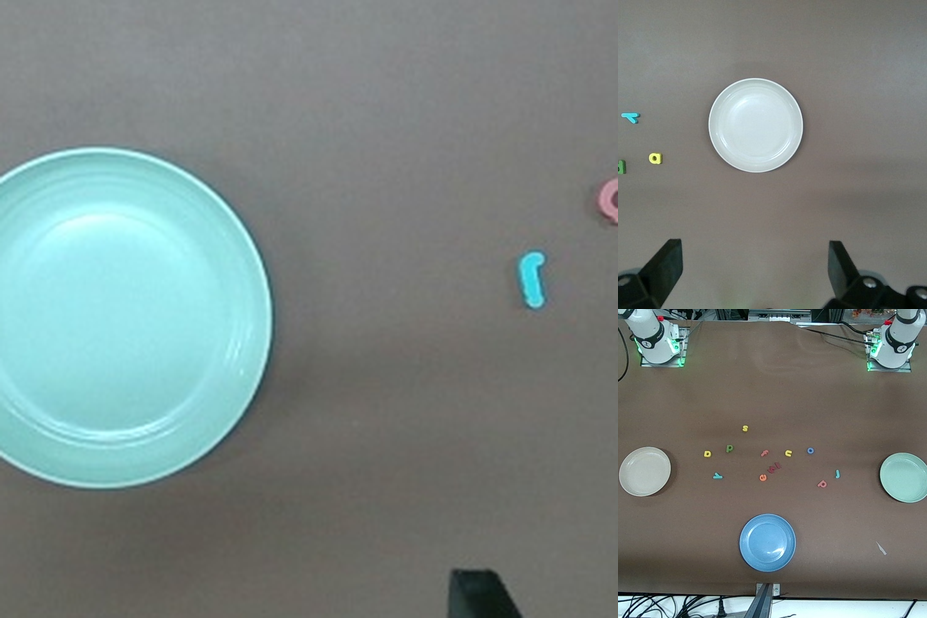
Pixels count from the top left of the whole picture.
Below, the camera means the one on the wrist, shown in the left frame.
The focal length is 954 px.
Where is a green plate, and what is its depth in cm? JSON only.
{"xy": [98, 317], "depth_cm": 56.4}
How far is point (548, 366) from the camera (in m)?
0.575
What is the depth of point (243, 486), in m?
0.578
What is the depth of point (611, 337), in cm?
57.5
